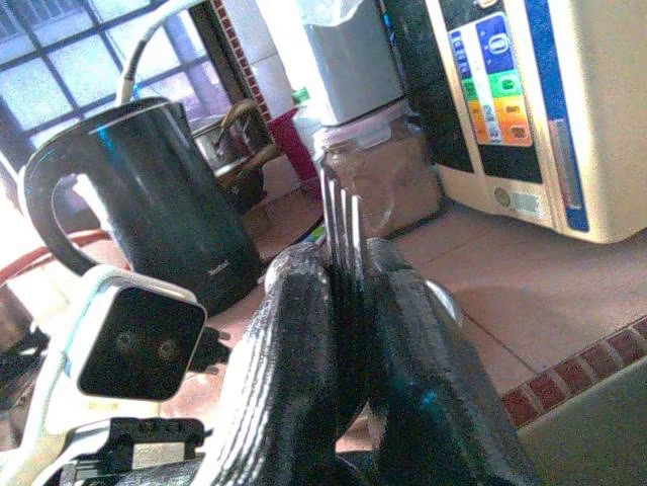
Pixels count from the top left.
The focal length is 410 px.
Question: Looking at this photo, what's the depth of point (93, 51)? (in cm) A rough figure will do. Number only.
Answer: 91

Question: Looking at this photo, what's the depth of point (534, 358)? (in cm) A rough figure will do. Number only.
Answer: 26

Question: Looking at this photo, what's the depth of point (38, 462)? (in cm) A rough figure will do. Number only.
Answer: 14

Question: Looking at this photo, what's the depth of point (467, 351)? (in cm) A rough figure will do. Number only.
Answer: 6

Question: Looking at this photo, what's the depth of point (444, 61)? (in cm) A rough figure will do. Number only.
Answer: 36

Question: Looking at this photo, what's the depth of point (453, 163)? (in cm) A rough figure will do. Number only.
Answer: 43

